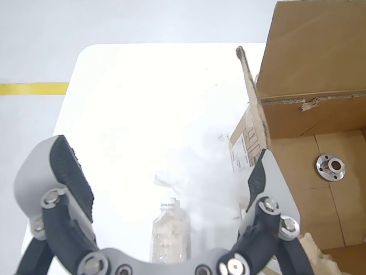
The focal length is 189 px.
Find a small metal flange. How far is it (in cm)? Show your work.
Location: (331, 166)
Opposite edges: (316, 160), (344, 175)
Apparent span = √((344 - 316)² + (175 - 160)²) = 32 px
True span ≈ 5.9 cm
Distance = focal length × true span / apparent span = 189 × 5.9 / 32 = 34.8 cm
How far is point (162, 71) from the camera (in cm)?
48.8
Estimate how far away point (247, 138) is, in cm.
29.2
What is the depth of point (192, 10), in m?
1.44
